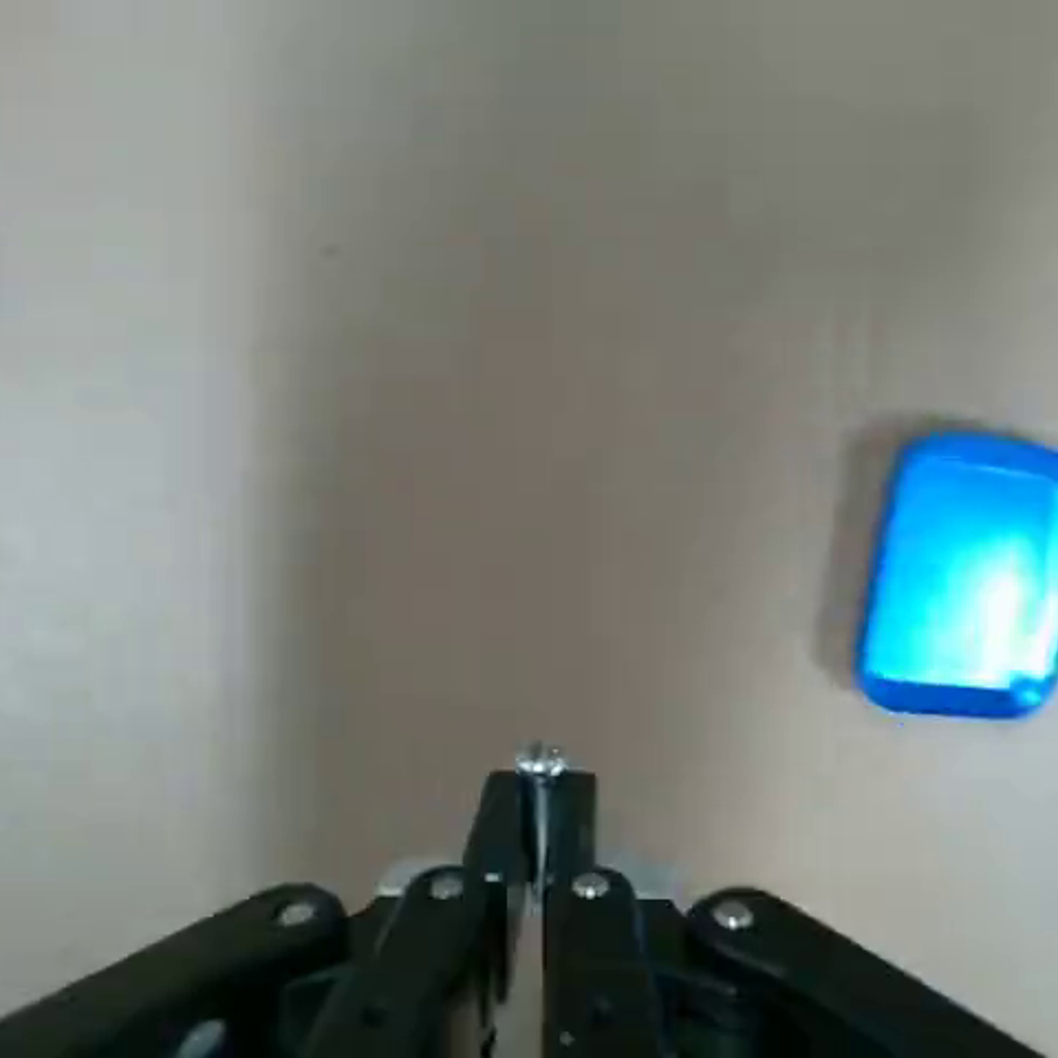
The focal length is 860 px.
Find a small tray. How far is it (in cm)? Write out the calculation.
Pixel: (979, 571)
Edge pixels: (947, 714), (1004, 435)
Size in the image = sqrt((1004 - 947)^2 + (714 - 435)^2) = 285 px
True size: about 11.0 cm
Depth = focal length * true size / size in the image = 860 * 11.0 / 285 = 33.2 cm
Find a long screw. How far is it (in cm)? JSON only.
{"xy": [538, 770], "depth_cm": 14.5}
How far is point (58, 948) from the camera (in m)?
0.300
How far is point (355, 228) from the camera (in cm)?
27.8
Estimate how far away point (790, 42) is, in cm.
29.5
